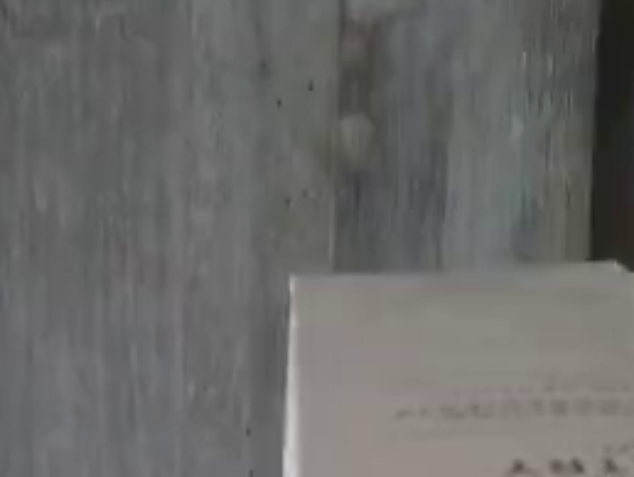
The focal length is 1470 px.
Q1. Give me the depth of point x=256, y=453. Use millimetres. No need to be exact. Tell me briefly.
A1. Approximately 557 mm.

Q2. how far is it point x=210, y=119 to point x=234, y=247
Use millimetres. No need to be exact. Answer in a sentence.
A2. I'd say 48 mm.

Q3. In the actual world, point x=129, y=453 is how far from point x=210, y=33, in millimetres? No need to be exact. Tell me briefly.
A3. 158 mm or so.

Q4. Point x=278, y=57 — depth, in millimetres? No need to be exact. Answer in a sentence.
A4. I'd estimate 529 mm.

Q5. Give me the range from the camera to point x=234, y=247. Use millimetres. No need to be exact. Answer in a sentence.
A5. It's roughly 540 mm from the lens.

Q6. How far is point x=278, y=92 to point x=278, y=57, in millimetres? No need to be exact. Answer in a sentence.
A6. The distance is about 12 mm.

Q7. distance camera point x=210, y=119
Use millimetres. No need to be exact. Answer in a sentence.
A7. The depth is 530 mm.

